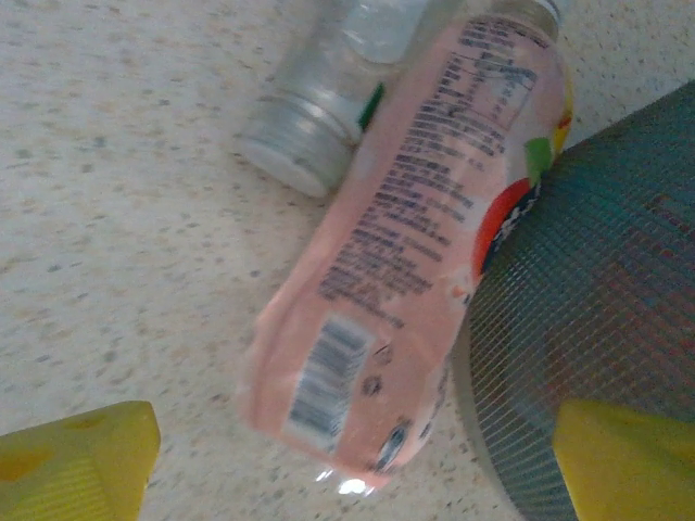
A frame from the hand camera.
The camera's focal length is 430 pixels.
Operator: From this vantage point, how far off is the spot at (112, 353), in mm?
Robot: Around 160 mm
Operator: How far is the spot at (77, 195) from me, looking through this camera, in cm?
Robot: Around 16.3 cm
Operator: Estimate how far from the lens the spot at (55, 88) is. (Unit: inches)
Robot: Around 6.5 in
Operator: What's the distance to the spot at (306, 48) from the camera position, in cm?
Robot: Around 17.5 cm
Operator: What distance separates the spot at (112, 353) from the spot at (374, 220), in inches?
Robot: Around 4.4 in
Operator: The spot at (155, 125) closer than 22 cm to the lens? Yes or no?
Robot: Yes
